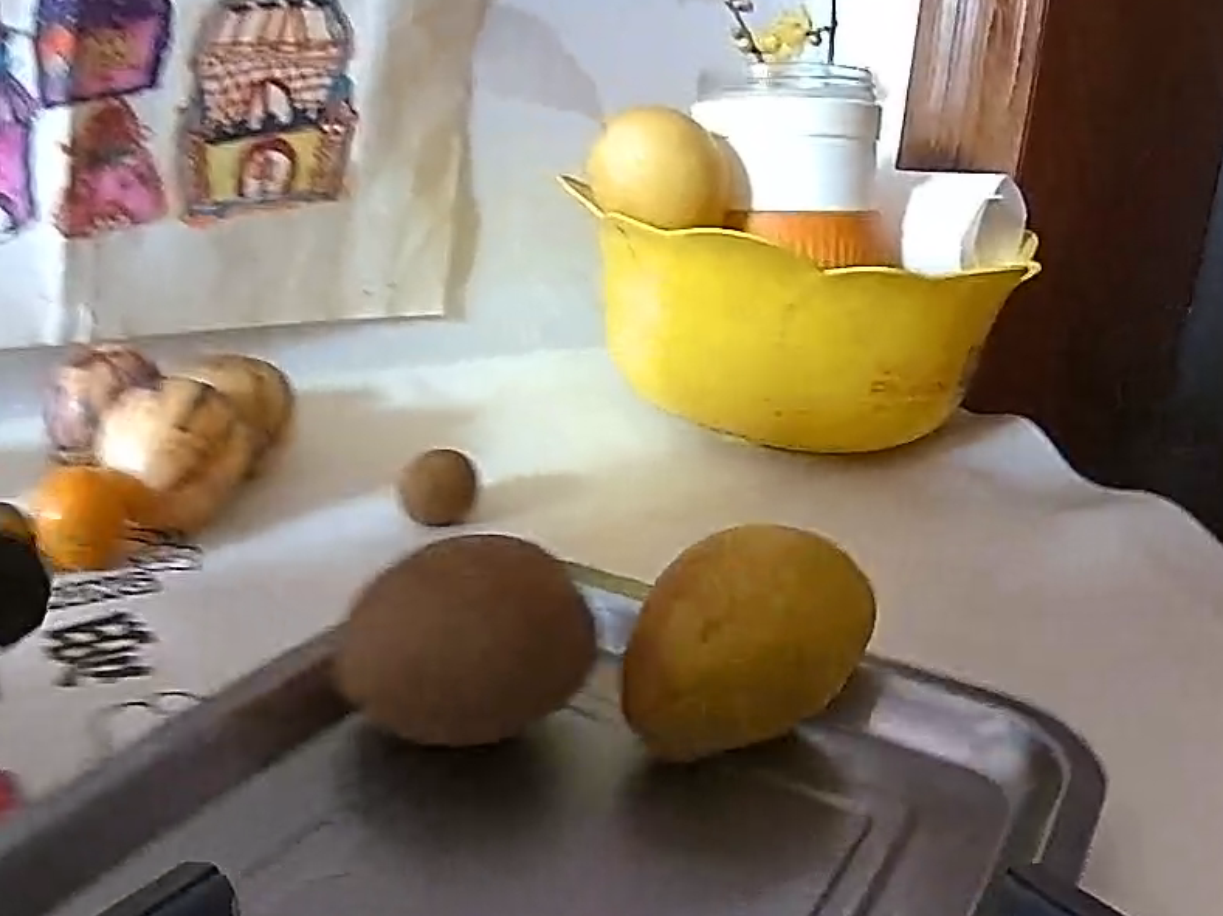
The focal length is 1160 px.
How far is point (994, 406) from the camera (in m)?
0.595
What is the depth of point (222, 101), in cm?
44.0
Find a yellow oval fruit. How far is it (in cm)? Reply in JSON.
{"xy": [744, 657], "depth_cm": 27.2}
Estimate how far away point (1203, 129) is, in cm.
60.2
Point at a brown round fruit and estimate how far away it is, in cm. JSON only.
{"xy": [468, 637], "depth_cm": 27.5}
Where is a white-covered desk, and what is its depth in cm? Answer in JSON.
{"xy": [1140, 612], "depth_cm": 40.2}
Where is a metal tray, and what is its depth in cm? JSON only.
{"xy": [926, 767], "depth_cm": 29.6}
